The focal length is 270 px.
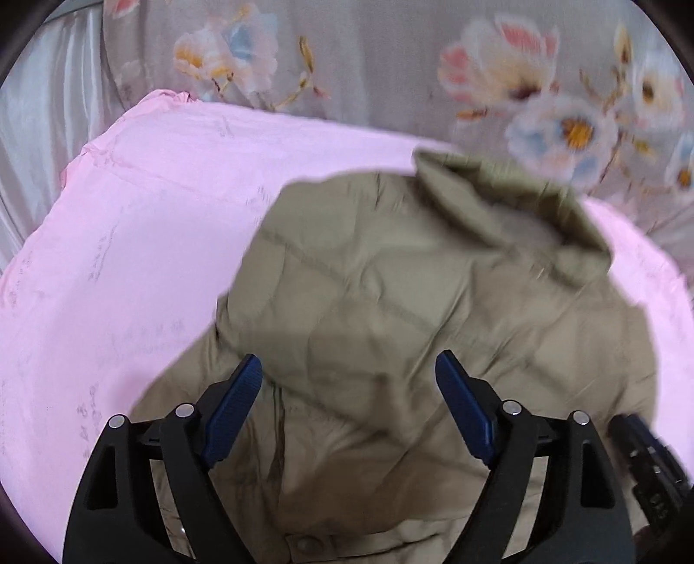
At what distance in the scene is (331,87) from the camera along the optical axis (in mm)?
358

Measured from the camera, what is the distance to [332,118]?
16.00 inches

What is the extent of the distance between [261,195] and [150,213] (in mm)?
144

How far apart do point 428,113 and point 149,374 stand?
48.4cm

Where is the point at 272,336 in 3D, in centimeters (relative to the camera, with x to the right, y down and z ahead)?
(-4.6, 3.4, 15.6)

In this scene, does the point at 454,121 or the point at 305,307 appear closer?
the point at 305,307

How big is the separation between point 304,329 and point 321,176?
211 mm

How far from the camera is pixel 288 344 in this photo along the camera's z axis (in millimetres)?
155

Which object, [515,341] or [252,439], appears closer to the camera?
[252,439]

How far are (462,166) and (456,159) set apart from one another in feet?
0.034

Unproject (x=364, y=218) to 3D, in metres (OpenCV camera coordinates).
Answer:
(0.015, -0.056, 0.233)

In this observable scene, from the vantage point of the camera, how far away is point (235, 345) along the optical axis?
5.93 inches

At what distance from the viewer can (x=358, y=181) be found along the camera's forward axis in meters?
0.260

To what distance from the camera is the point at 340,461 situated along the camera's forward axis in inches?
4.54

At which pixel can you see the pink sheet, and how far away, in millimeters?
[130, 239], 227 millimeters

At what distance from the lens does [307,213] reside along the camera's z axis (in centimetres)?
23.1

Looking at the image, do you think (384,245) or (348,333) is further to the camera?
(384,245)

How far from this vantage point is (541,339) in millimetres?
173
